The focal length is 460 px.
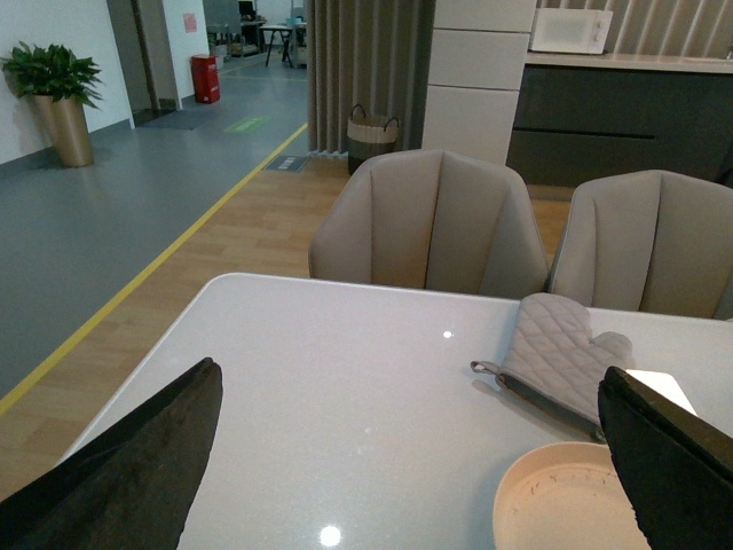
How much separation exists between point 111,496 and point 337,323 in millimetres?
647

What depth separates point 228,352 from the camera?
644 millimetres

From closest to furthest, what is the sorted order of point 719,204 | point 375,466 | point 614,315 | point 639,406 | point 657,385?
point 639,406 < point 375,466 < point 657,385 < point 614,315 < point 719,204

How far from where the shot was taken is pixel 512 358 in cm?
58.0

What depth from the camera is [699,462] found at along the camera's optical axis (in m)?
0.073

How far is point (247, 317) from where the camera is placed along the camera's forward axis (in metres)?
0.720

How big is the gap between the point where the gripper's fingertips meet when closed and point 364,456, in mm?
420

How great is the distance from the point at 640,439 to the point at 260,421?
19.63 inches

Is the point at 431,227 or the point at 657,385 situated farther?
the point at 431,227

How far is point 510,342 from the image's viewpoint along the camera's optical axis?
0.615 m

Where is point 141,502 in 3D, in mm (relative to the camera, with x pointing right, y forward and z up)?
(-35, 71, -35)

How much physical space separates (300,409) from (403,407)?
124 mm

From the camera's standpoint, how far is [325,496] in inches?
17.54

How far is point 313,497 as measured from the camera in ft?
1.459

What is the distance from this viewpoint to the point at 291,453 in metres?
0.492

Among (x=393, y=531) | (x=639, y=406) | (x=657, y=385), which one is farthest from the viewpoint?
(x=657, y=385)

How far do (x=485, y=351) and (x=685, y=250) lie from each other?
51.0 cm

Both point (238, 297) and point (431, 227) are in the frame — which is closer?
point (238, 297)

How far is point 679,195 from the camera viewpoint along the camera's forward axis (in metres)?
0.853

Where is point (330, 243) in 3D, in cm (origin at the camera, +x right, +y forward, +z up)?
(-6.5, 84.7, 7.0)

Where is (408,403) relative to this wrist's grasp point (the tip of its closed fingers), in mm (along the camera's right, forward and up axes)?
(43, 457, -128)

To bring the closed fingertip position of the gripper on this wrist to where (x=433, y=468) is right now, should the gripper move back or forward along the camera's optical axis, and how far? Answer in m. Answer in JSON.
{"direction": "forward", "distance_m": 0.373}

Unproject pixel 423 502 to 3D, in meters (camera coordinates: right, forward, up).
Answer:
(0.055, 0.439, -0.214)

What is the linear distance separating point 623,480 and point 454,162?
86.2 cm

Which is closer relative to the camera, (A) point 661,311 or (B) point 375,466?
(B) point 375,466

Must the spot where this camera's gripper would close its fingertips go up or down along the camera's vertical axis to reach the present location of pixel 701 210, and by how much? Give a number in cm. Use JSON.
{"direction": "up", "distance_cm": 15.4}

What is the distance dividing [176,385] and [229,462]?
17.44 inches
